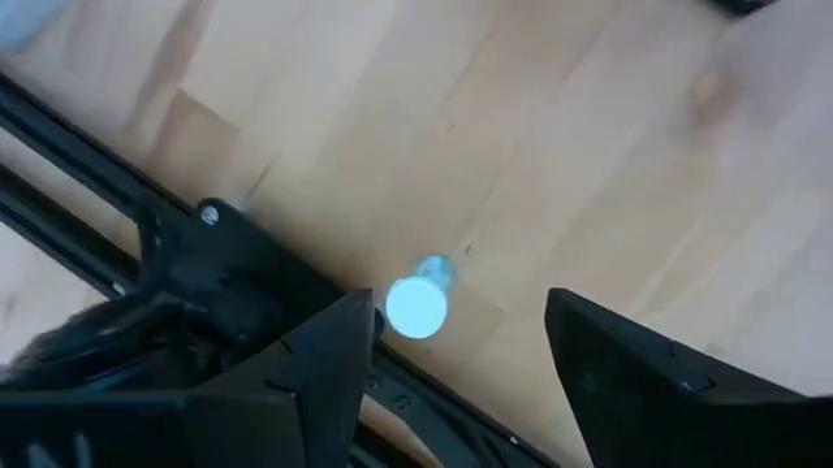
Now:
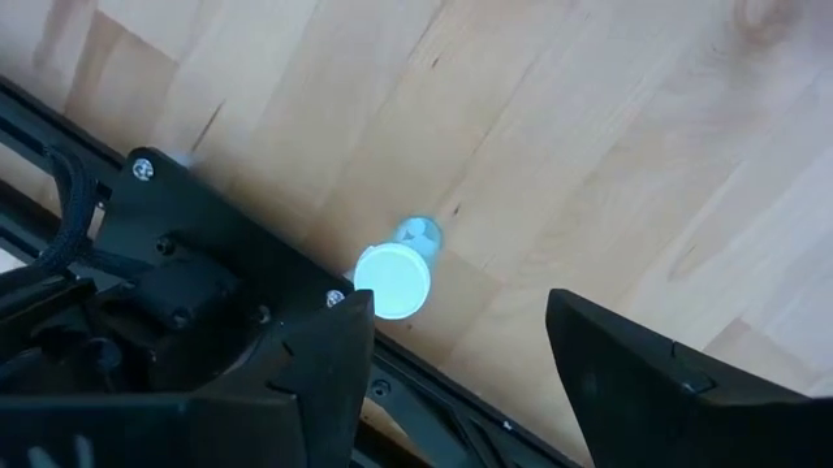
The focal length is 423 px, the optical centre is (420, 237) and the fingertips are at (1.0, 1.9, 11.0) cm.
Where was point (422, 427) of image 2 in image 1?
[440, 441]
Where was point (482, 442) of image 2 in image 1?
[492, 455]
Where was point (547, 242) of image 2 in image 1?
[544, 276]
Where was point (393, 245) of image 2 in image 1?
[417, 278]
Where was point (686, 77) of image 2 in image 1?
[654, 142]
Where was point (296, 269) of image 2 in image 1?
[330, 297]
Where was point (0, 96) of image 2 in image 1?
[96, 156]
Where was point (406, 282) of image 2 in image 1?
[427, 309]
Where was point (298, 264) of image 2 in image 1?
[332, 293]
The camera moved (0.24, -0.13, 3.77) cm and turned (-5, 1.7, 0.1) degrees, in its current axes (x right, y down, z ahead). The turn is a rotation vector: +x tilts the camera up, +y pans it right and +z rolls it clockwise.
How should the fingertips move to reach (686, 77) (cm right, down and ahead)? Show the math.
In image 1: (654, 142)
Lens distortion: small
With the camera's turn undone = (654, 142) rotated by (5, -1.7, -0.1) degrees = (643, 104)
Parallax in x = 643 - 686 = -43 px
Pixels from centre = 643 - 420 = 223 px
Depth = (focal length × move right - pixels from centre × move ahead) / parallax = (423 × 0.24 - 223 × 3.77) / (-43) = (101.52 - 840.71) / (-43) = -739.19 / (-43) = 17.2 cm
Right of the camera ≈ 11.0 cm
Down from the camera ≈ -6.6 cm
Offset = (right, down, depth) - fingertips = (11.0, -6.6, 17.2) - (1.0, 1.9, 11.0) = (10.0, -8.5, 6.2) cm
Would the fingertips close on that exact spot? no
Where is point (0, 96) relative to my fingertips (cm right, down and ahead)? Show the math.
In image 1: (96, 156)
Lens distortion: small
With the camera's turn undone = (96, 156) rotated by (5, -1.7, -0.1) degrees = (68, 115)
Parallax in x = 68 - 0 = 68 px
Pixels from centre = 68 - 420 = -352 px
Depth = (focal length × move right - pixels from centre × move ahead) / parallax = (423 × 0.24 - (-352) × 3.77) / 68 = (101.52 - (-1327.04)) / 68 = 1428.56 / 68 = 21.0 cm
Right of the camera ≈ -21.1 cm
Down from the camera ≈ -7.1 cm
Offset = (right, down, depth) - fingertips = (-21.1, -7.1, 21.0) - (1.0, 1.9, 11.0) = (-22.1, -9.0, 10.0) cm
Would the fingertips close on that exact spot? no
